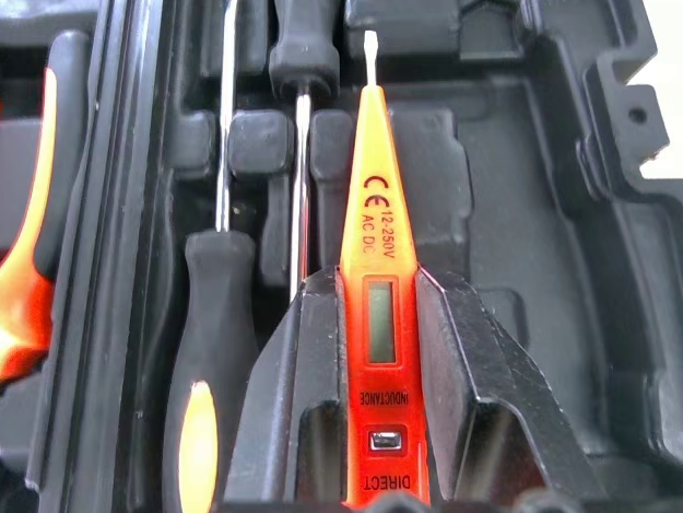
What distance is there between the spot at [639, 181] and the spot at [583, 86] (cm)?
Best guess: 3.3 centimeters.
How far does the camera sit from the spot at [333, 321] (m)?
Its depth is about 0.075 meters.
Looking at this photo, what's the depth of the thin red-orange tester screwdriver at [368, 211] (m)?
0.100 meters, roughly.
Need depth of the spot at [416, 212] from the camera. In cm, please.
11.5 centimeters.
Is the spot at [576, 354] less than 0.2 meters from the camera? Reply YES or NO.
YES
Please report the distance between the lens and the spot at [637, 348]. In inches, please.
I'd estimate 4.3 inches.
